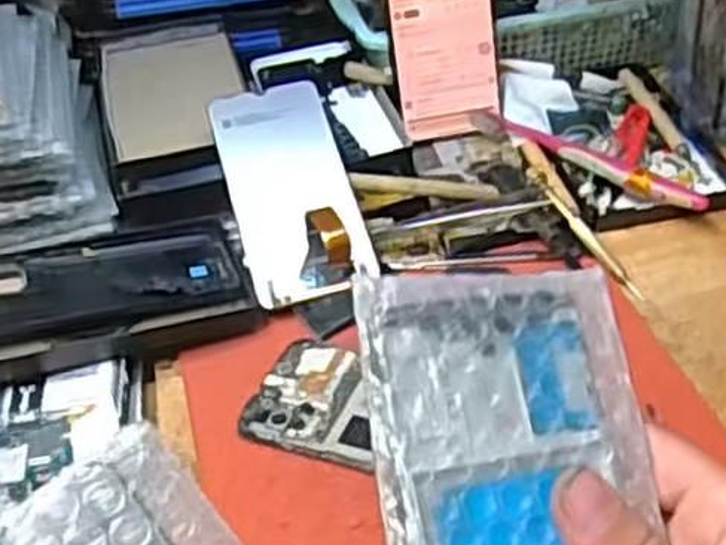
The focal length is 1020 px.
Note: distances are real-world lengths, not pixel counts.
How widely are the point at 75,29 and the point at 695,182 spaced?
0.467m

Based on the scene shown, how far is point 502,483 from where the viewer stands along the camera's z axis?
29.2 centimetres

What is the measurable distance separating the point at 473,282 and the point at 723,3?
0.430m

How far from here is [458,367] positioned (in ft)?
0.978

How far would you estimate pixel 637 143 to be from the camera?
2.243 feet

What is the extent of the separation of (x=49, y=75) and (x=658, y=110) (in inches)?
16.12

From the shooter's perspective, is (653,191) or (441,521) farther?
(653,191)

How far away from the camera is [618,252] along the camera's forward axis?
613 millimetres

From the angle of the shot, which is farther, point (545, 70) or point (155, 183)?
point (545, 70)

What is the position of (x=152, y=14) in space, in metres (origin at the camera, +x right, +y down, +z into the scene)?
(-0.153, -0.188, 0.747)

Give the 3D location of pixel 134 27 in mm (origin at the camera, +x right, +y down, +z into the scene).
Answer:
(-168, -181, 759)

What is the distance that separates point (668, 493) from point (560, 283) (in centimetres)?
7.1

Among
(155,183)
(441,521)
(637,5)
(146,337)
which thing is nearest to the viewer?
(441,521)

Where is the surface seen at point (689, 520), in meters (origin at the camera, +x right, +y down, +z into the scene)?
(0.097, 0.074, 0.303)

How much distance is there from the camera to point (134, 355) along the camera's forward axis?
56.9 centimetres

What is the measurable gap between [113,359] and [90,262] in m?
0.080

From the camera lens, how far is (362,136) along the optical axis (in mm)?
709

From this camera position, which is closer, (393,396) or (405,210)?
(393,396)

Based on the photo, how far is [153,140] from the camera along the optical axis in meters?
0.666

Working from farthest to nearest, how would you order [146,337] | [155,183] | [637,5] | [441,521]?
[637,5] → [155,183] → [146,337] → [441,521]

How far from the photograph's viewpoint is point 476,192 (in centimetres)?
64.8

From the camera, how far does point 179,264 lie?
0.615 meters

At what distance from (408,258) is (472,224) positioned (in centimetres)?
4.6
